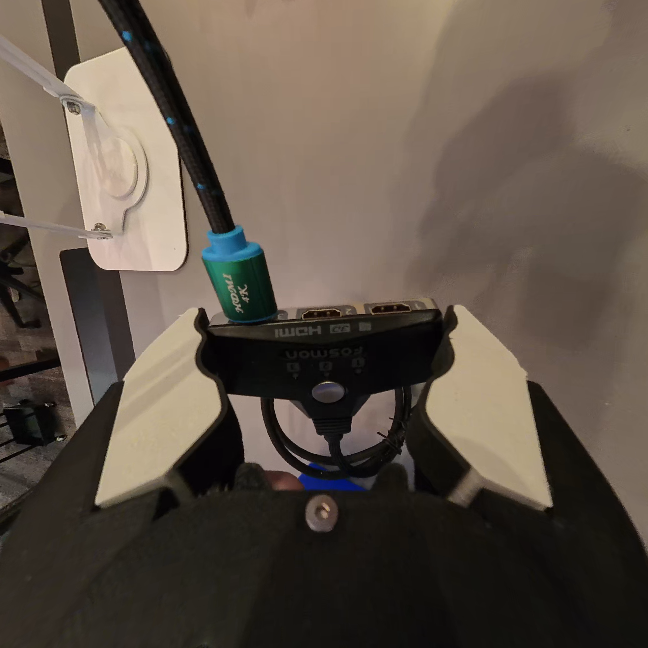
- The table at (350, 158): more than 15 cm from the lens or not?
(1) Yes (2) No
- 1
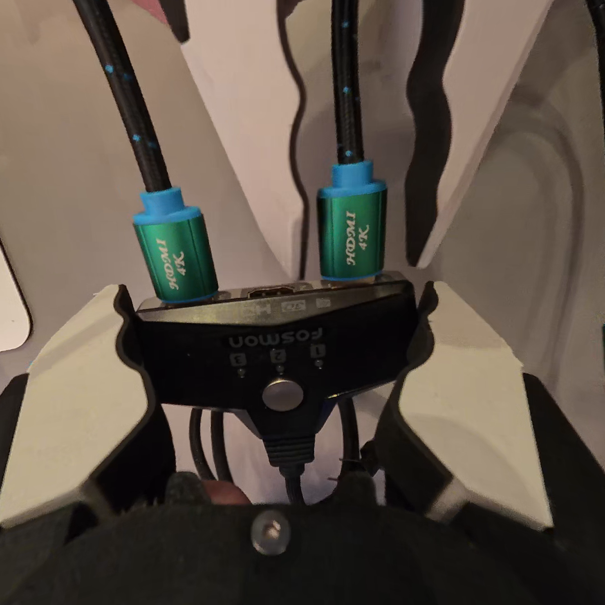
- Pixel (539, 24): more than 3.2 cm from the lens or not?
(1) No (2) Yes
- 2
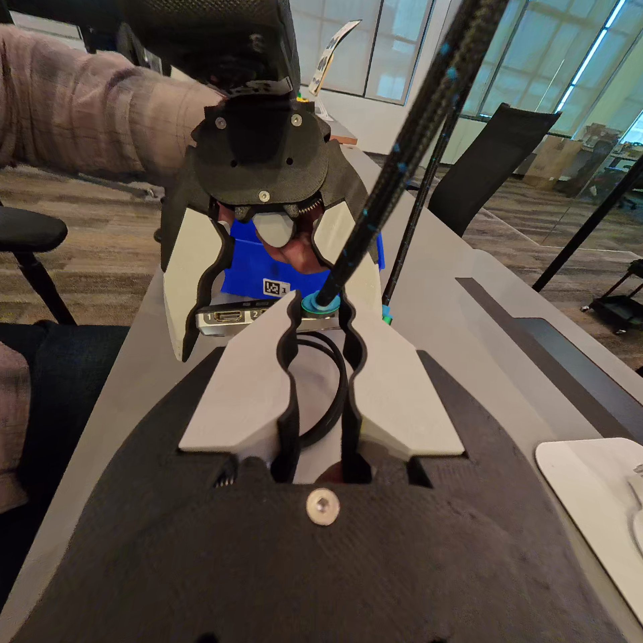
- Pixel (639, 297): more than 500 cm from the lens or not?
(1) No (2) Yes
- 1
